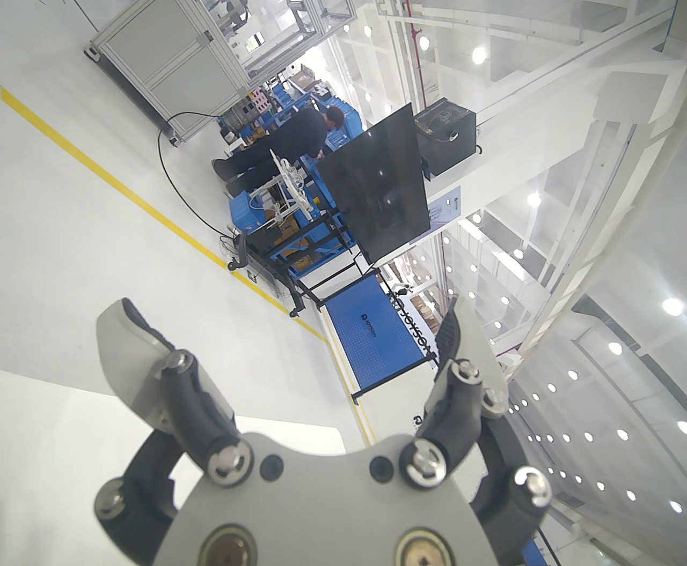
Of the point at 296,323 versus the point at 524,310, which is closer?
the point at 296,323

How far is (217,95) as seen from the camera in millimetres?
2295

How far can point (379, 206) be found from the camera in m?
2.433

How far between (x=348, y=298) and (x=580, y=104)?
3.786 meters

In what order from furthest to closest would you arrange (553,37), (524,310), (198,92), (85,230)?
1. (524,310)
2. (553,37)
3. (198,92)
4. (85,230)

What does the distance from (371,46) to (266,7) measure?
3.106m

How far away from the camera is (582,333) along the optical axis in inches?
195.12

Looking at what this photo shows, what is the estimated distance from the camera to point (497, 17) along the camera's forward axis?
3199 mm

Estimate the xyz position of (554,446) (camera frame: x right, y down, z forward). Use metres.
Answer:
(5.765, 4.058, 6.103)

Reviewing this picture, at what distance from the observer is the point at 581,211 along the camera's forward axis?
3762mm

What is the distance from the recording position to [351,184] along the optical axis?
220.2 cm

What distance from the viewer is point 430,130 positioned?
9.020 ft

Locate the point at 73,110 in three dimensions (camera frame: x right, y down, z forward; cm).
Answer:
(-147.3, -102.2, 133.3)

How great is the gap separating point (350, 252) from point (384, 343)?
1278mm

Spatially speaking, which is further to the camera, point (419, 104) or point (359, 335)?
point (419, 104)

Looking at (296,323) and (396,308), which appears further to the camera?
(396,308)

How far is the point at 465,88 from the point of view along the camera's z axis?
4.173 metres

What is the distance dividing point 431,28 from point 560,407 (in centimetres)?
864.9

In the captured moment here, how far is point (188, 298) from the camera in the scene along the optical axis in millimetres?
1457

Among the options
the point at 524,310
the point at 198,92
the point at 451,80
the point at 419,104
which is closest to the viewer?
the point at 198,92

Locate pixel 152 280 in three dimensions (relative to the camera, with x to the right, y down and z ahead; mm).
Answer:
(-893, -37, 1277)

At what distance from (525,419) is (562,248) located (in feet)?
16.376

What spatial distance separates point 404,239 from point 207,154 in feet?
8.899
